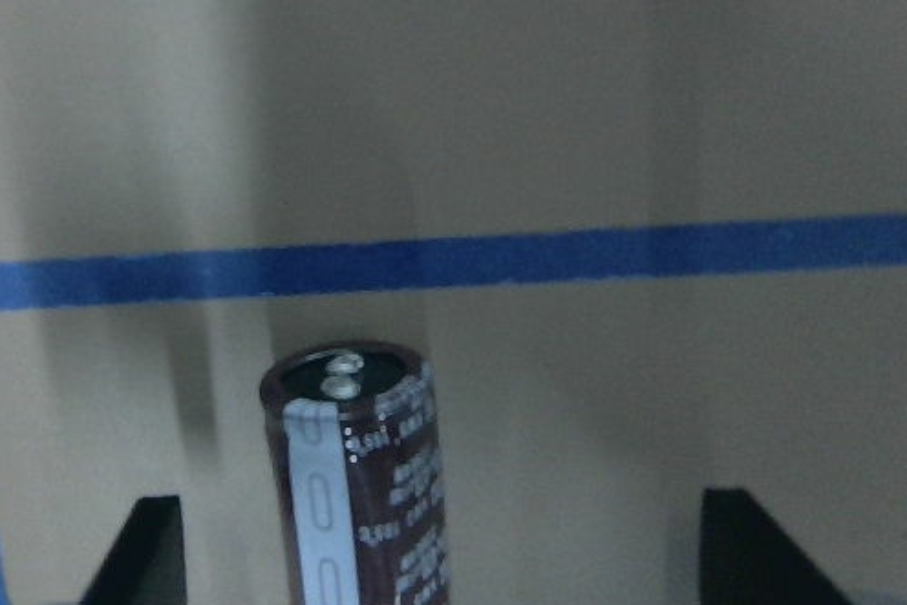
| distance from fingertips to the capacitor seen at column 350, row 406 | 4 centimetres |
